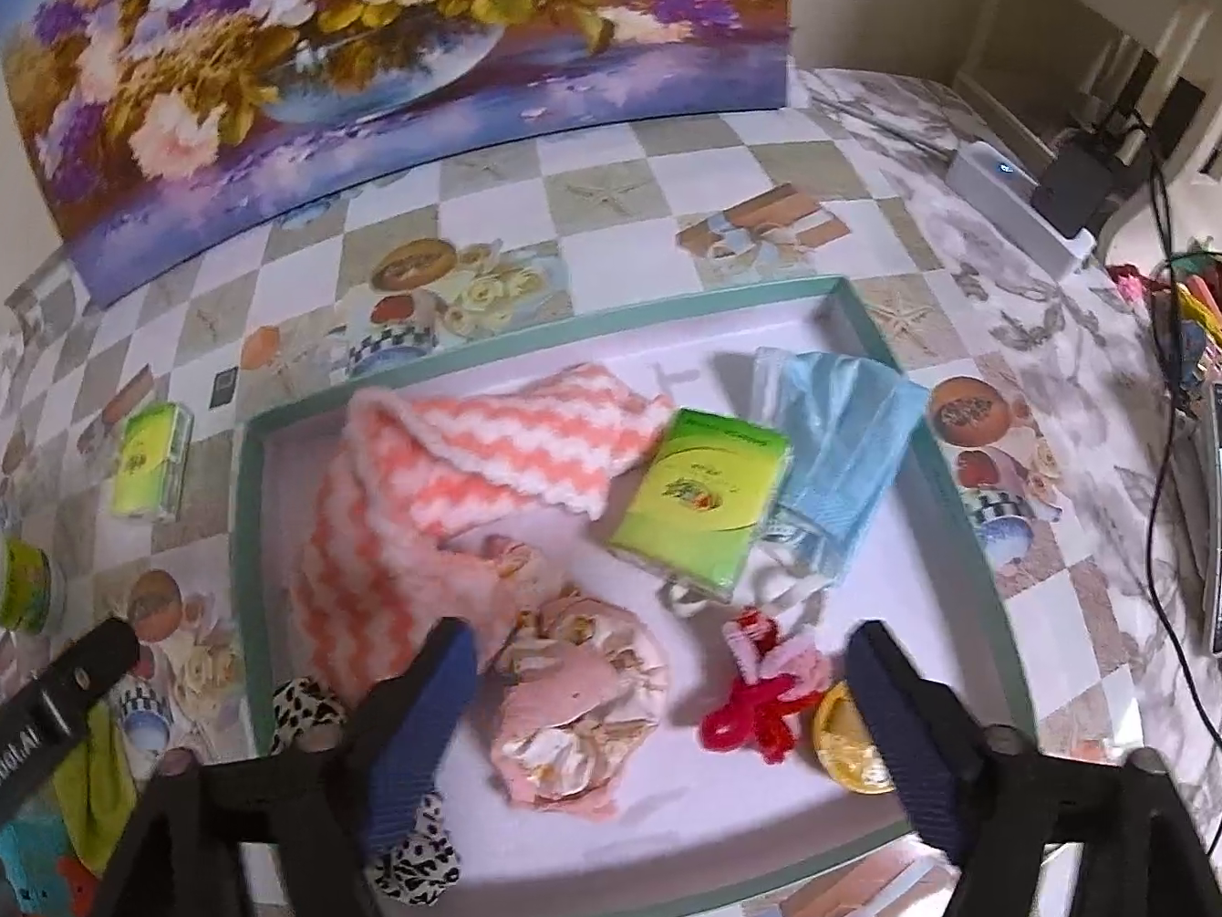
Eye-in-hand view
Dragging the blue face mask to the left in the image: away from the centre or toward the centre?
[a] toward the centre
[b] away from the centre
a

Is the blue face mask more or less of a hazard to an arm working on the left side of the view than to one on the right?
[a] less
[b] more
a

